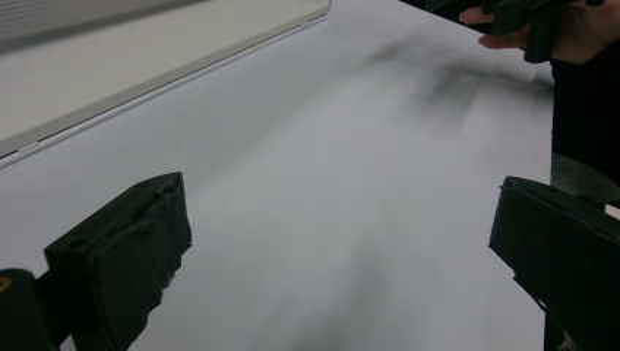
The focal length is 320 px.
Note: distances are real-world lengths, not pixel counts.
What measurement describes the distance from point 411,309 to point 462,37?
41.7 centimetres

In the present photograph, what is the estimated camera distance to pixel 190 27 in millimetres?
281

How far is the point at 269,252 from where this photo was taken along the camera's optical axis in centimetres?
16.2

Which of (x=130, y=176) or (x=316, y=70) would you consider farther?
(x=316, y=70)

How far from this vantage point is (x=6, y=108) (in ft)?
0.580

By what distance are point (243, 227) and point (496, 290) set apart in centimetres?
14.1

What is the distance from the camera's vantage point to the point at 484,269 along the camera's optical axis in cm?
17.8

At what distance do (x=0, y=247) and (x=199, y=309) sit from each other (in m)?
0.092

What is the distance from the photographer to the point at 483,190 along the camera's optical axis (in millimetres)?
225

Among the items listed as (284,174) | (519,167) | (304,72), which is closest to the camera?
(284,174)

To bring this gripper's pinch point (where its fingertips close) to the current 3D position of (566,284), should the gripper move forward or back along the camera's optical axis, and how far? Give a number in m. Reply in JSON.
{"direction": "back", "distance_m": 0.048}

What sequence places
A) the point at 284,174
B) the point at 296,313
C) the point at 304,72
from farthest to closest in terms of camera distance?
1. the point at 304,72
2. the point at 284,174
3. the point at 296,313

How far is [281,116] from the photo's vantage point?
0.242m

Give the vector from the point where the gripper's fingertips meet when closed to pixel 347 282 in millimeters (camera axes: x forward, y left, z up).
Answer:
(45, -9, -46)

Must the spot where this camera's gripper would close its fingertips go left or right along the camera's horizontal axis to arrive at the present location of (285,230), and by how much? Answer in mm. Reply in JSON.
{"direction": "left", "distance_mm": 23}

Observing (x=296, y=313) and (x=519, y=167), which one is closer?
(x=296, y=313)

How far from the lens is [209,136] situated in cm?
21.2

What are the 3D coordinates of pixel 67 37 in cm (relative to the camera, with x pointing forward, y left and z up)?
(23.5, 18.1, 10.4)

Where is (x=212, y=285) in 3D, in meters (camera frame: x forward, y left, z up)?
(0.145, 0.045, -0.050)

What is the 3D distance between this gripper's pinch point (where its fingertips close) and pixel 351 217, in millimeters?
77

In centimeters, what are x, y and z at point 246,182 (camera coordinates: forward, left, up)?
(19.1, 3.8, -0.4)

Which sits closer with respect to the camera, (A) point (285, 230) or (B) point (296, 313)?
(B) point (296, 313)

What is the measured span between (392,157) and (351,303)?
0.384 feet

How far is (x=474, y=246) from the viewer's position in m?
0.189

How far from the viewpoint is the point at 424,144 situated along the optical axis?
251 mm

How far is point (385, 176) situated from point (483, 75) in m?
0.237

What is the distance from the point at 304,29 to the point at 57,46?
0.231m
